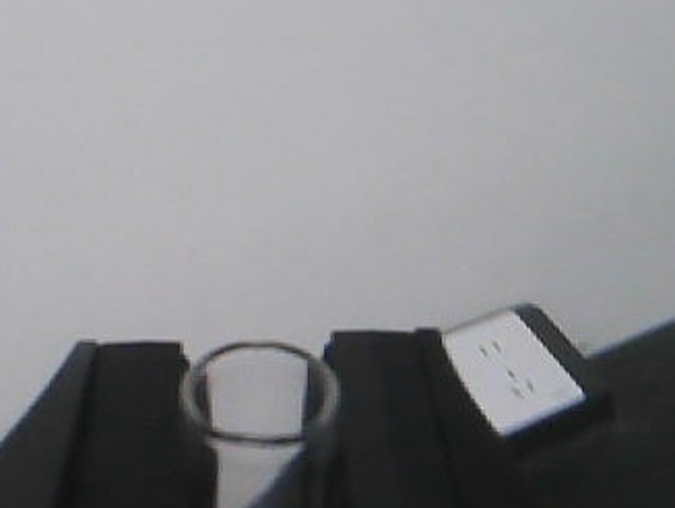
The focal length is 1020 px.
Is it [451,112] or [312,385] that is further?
[451,112]

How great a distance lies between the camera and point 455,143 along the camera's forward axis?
80.4 cm

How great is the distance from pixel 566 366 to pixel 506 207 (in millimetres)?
132

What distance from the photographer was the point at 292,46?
71.0cm

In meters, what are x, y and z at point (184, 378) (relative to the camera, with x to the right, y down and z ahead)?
(-0.017, 0.014, 0.112)

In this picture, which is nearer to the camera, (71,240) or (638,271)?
(71,240)

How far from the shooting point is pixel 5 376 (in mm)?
650

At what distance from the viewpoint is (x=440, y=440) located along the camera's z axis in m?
0.102

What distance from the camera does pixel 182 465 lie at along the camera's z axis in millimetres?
98

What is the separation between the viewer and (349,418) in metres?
0.105

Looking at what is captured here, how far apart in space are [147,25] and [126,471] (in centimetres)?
58.8

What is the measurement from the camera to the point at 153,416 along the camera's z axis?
10.5 cm

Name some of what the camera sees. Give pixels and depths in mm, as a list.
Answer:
- socket box (512, 370): 806 mm

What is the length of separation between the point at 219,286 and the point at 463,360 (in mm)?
208

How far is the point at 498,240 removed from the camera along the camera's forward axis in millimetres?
847

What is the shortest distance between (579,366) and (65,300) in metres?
0.403

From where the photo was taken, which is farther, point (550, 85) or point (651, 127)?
point (651, 127)

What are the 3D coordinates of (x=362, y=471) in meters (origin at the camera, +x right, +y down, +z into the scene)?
(0.002, 0.020, 0.098)
